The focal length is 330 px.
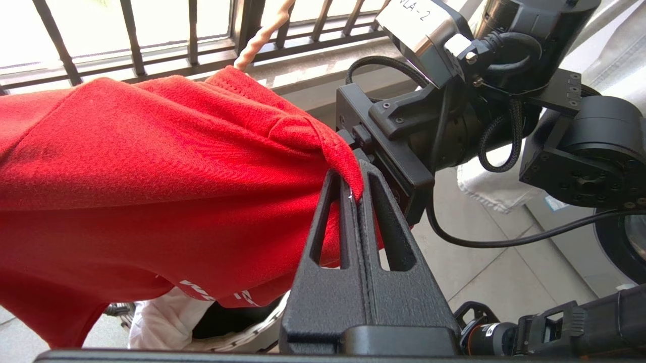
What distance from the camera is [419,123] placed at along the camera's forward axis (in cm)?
24.2

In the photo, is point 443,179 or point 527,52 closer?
point 527,52

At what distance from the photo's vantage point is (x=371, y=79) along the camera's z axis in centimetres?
130.5

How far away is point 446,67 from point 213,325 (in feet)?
2.11

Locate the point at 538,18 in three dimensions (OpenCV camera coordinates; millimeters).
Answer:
(138, -106, 209)

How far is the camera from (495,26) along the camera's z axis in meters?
0.22

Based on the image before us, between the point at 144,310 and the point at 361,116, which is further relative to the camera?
the point at 144,310

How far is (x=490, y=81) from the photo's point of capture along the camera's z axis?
0.23 m

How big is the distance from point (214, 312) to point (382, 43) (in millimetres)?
1101

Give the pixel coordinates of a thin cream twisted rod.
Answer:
[263, 36]

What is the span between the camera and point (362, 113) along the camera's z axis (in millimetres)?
256

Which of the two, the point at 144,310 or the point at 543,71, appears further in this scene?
the point at 144,310

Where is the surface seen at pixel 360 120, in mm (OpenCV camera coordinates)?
(29, -50, 257)

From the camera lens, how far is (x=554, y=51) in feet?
0.70

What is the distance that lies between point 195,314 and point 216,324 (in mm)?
73

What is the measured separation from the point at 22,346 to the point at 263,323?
59.7 centimetres

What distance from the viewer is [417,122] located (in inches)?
9.50

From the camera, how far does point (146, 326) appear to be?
1.887ft
